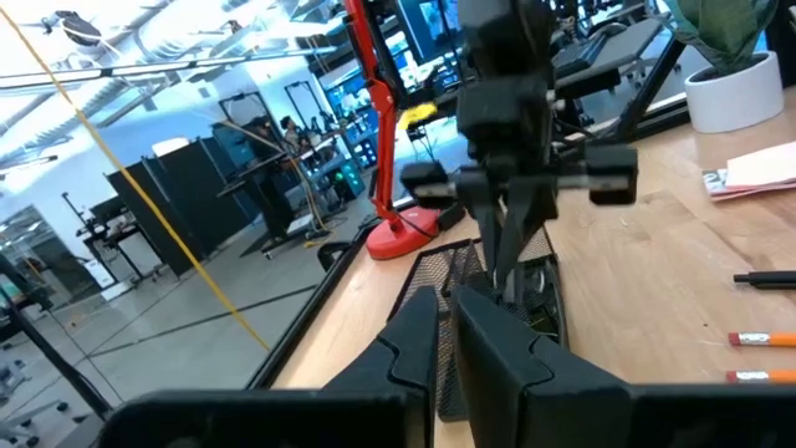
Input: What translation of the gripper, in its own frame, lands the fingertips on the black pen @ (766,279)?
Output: 25.4 cm right / 7.8 cm down / 16.4 cm forward
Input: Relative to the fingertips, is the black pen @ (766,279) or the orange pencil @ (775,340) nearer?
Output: the orange pencil
